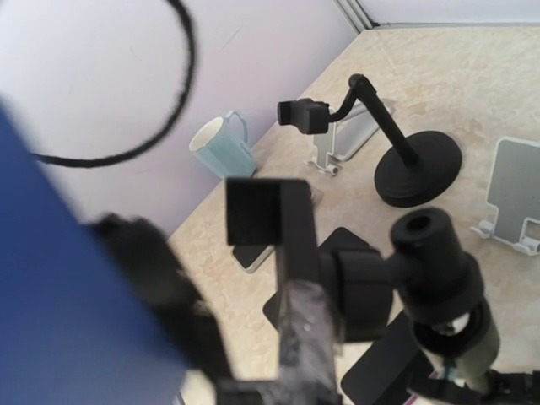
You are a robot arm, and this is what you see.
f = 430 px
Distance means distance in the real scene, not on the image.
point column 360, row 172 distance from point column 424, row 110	12.8 centimeters
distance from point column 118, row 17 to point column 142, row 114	18.7 centimeters
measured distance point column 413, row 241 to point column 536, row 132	37.7 centimeters
